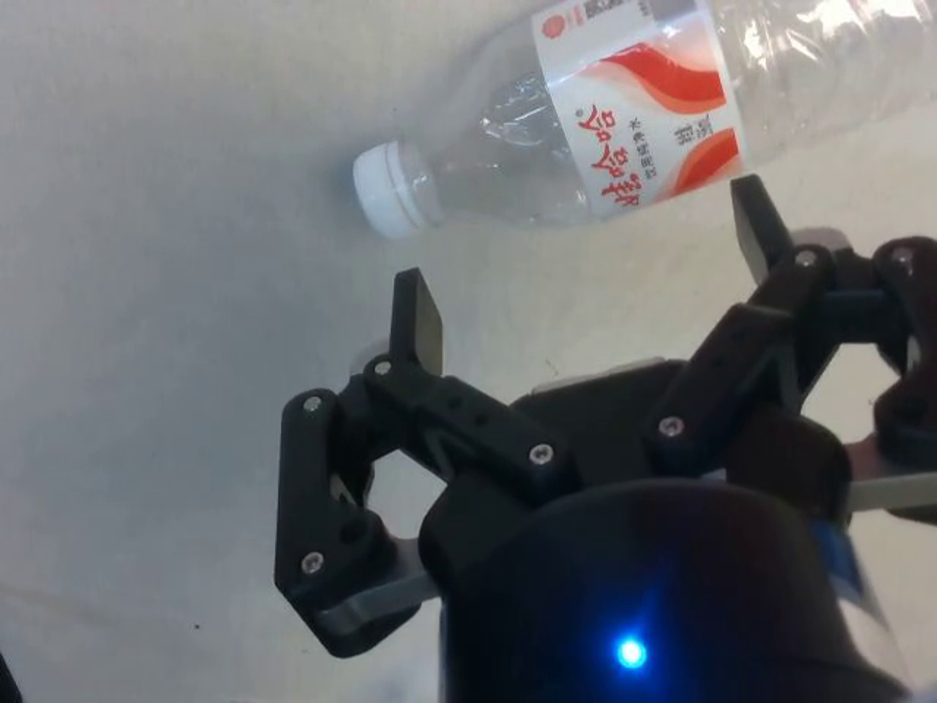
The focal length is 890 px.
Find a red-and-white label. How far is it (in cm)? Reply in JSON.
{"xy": [636, 73], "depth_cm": 25.5}
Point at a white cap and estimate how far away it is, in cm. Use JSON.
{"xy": [385, 191], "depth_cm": 29.4}
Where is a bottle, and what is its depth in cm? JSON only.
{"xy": [603, 109], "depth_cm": 26.0}
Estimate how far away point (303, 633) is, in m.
0.529
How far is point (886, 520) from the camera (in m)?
0.470
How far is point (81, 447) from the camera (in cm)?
42.6
